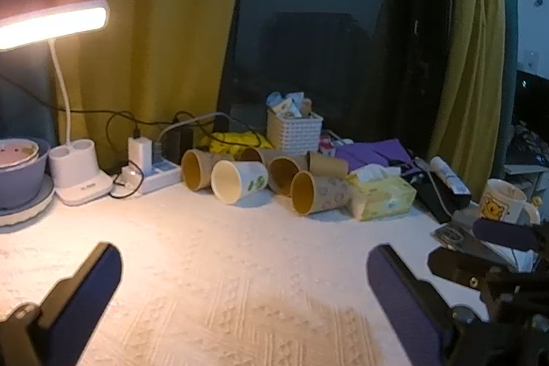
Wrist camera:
Which way does the desk lamp slide in the picture if it's pulled away from the mug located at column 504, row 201, left or right?
=> left
If a divider were set up midway between the white cup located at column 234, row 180 and the desk lamp, which compartment would the desk lamp end up in, from the camera's view: right or left?
=> left
If things can only be pushed rightward in the camera's view, which of the mug or the white cup should be pushed to widen the gap between them?
=> the mug
Should a rope on the tissue box located at column 390, row 196 be pulled rightwards to centre it in the frame?
=> no
